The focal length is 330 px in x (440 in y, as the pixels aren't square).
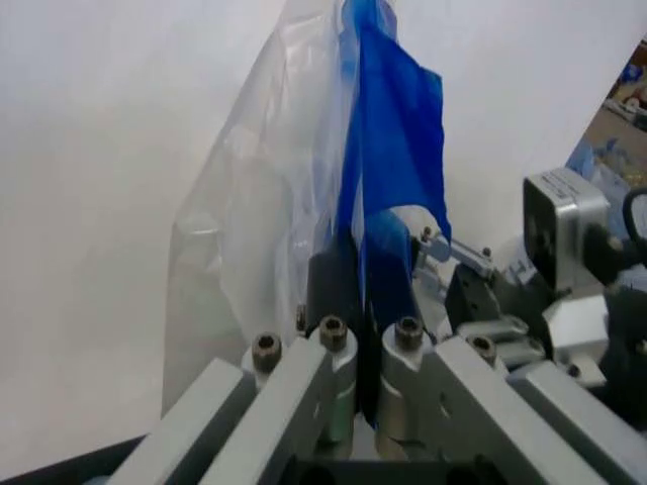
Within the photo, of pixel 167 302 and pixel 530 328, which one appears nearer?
pixel 530 328

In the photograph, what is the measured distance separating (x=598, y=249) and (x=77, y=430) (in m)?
0.527

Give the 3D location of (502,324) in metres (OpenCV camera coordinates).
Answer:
(0.105, 0.035, 0.189)

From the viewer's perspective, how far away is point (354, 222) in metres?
0.127

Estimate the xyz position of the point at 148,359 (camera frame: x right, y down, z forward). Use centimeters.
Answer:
(-20.4, 10.1, 38.4)

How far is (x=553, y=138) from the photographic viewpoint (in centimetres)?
51.8

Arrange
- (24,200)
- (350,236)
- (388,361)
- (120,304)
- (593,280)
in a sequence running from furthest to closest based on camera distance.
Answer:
(120,304), (24,200), (593,280), (350,236), (388,361)

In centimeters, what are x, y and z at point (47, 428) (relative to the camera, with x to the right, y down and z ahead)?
(-31.9, 16.0, 37.7)

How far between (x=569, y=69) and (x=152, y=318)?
1.925 ft

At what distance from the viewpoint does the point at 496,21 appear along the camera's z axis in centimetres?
35.4

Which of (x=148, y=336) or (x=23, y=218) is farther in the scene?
(x=148, y=336)

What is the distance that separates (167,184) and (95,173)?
2.12 inches

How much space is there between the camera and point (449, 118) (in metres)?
0.398

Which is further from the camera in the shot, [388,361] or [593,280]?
[593,280]

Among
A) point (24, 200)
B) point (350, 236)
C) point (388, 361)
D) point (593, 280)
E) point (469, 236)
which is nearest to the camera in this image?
point (388, 361)

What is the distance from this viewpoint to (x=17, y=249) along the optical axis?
26.8cm

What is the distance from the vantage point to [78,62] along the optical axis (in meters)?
0.224

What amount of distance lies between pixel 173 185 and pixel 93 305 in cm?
12.8

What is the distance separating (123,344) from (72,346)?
1.82 inches

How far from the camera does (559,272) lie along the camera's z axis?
0.585 ft

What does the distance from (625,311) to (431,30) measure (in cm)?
24.3

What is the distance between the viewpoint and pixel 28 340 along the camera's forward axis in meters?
0.312

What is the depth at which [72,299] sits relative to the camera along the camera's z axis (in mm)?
310
